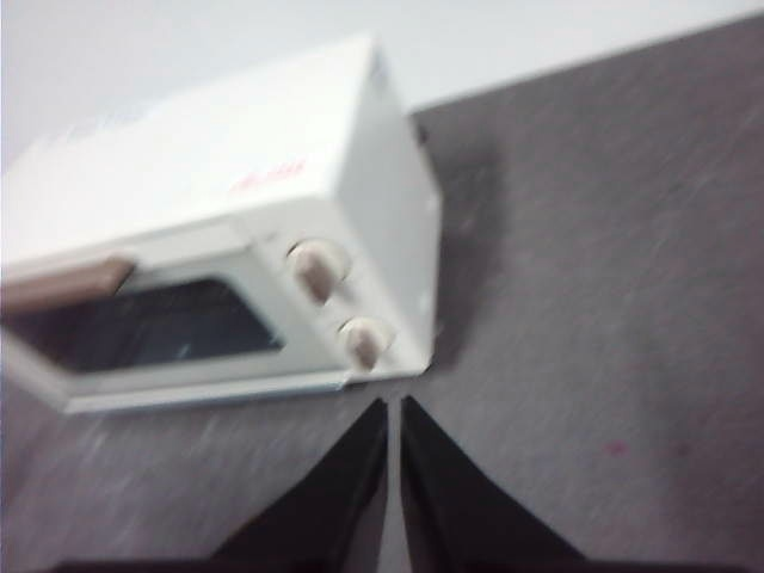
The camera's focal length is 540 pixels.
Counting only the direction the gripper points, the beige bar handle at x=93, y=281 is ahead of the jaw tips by 0.20 meters.
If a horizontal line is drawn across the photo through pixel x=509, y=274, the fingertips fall below it.
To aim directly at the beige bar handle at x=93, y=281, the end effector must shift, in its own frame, down.
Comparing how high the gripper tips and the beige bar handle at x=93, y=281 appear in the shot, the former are lower.
